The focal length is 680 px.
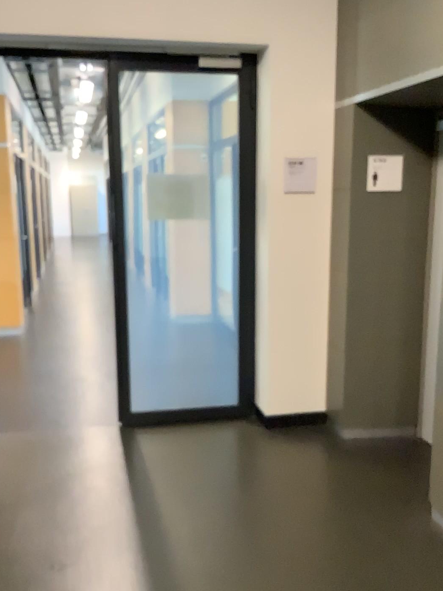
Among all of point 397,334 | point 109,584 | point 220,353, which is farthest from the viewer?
point 220,353

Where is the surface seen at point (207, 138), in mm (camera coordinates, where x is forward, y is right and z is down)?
(4543, -89, -1029)

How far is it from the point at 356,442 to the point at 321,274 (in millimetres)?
1104

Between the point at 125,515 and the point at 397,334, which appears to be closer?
the point at 125,515

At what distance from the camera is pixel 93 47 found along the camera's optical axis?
4.09m

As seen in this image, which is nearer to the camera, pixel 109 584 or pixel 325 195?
pixel 109 584

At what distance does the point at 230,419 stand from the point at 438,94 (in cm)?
251

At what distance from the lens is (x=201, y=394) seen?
4.83 m

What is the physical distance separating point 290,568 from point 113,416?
7.55 ft

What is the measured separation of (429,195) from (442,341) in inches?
55.2

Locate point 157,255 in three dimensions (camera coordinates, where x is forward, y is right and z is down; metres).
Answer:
(4.60, -0.43, -0.27)

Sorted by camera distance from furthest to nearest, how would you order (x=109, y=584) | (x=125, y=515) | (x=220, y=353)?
(x=220, y=353) → (x=125, y=515) → (x=109, y=584)

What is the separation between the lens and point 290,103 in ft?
14.1

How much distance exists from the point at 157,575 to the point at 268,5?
3.27 m

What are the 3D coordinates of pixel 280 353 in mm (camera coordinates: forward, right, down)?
(4546, 395, 389)

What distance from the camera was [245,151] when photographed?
448cm

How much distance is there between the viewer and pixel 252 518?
331cm

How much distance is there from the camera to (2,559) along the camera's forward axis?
2.96 meters

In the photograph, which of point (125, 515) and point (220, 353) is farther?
point (220, 353)

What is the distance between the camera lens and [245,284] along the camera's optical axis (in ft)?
15.4

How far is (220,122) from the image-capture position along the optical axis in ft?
14.9

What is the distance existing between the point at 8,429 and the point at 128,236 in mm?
1519

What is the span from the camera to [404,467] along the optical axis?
395cm
